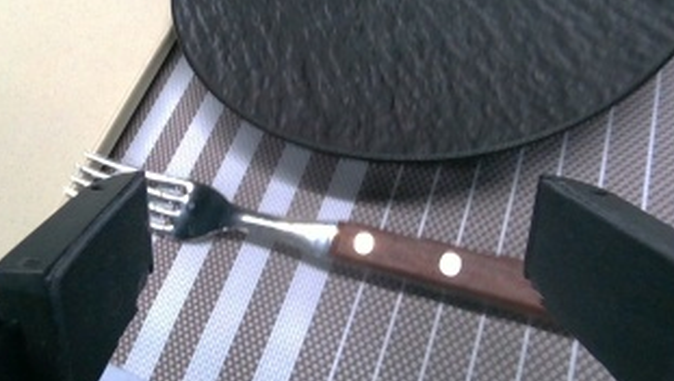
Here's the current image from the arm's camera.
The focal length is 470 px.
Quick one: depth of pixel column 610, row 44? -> It's about 16.6 cm away.
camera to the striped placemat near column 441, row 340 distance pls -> Roughly 15.6 cm.
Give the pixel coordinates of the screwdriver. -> There isn't a screwdriver in this view.
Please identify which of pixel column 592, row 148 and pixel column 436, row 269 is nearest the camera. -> Pixel column 436, row 269 sits closer.
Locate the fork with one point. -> column 323, row 239
